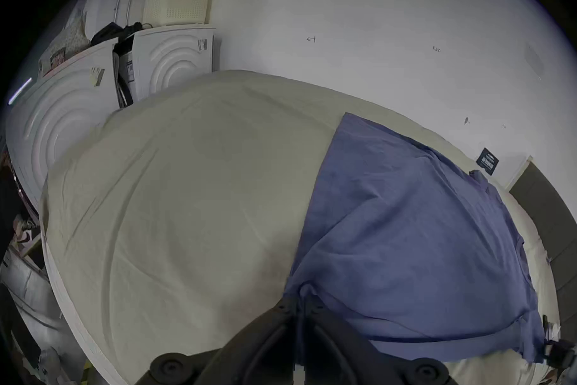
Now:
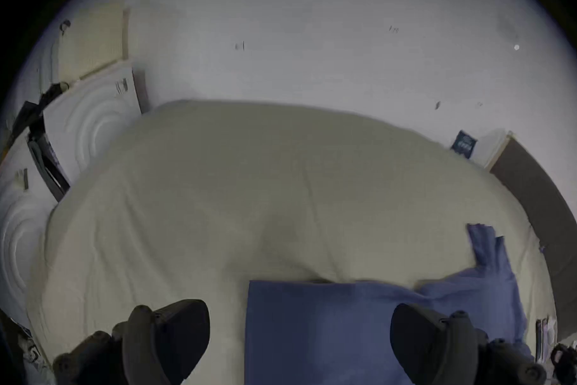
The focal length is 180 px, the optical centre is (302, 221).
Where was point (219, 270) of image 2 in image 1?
[300, 130]
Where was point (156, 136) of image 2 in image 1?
[236, 82]
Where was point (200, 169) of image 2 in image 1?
[282, 99]
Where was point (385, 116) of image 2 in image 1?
[420, 122]
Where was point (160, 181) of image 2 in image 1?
[249, 97]
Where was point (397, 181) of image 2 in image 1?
hidden
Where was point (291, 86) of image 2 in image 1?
[347, 82]
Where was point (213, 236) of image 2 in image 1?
[295, 119]
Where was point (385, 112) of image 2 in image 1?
[420, 118]
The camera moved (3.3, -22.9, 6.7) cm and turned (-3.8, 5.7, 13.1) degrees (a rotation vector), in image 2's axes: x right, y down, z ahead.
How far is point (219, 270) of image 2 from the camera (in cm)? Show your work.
In image 1: (300, 130)
Lens distortion: too large to triangulate
Depth by eye ≈ 20.4 cm
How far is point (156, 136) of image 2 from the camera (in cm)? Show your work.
In image 1: (236, 82)
Lens distortion: too large to triangulate
Depth by eye ≈ 39.8 cm
